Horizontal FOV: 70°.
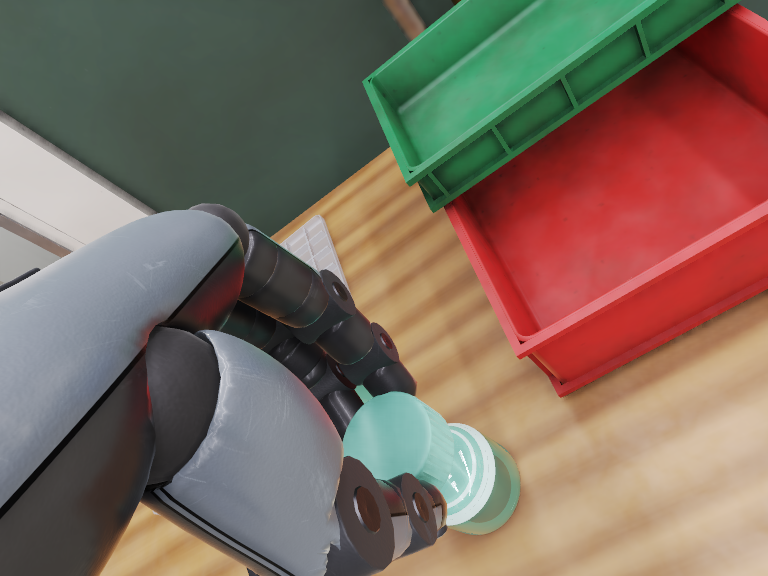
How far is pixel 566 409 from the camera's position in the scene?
501 mm

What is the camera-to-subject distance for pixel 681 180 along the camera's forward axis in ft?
1.76

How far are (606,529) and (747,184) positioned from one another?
1.076 ft

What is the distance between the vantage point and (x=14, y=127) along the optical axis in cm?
85.0

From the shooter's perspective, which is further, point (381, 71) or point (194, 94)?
point (194, 94)

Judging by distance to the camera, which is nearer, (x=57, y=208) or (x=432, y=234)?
(x=432, y=234)

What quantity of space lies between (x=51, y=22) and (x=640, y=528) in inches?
36.71

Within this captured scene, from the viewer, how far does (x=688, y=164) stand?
1.773ft

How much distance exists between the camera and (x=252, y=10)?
82.1 centimetres

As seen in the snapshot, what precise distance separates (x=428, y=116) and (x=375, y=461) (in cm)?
52.7

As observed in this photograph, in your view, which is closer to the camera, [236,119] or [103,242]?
[103,242]

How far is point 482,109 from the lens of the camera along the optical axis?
58.4cm

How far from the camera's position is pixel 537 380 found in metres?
0.53

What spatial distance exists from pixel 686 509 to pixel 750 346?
0.455 ft

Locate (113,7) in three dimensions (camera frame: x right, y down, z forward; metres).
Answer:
(-0.381, -0.395, 0.777)

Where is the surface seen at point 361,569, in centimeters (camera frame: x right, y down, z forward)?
(-0.4, 5.2, 10.2)

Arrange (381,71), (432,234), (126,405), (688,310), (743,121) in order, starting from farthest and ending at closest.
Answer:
(432,234)
(381,71)
(743,121)
(688,310)
(126,405)

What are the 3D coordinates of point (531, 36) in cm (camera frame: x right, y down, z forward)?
(15.9, -27.0, 59.3)

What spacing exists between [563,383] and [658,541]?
0.470 feet

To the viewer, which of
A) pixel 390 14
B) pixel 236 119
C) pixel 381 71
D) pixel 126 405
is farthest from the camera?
pixel 236 119

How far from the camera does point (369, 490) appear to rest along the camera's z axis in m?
0.12

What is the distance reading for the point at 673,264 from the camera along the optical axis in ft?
1.29
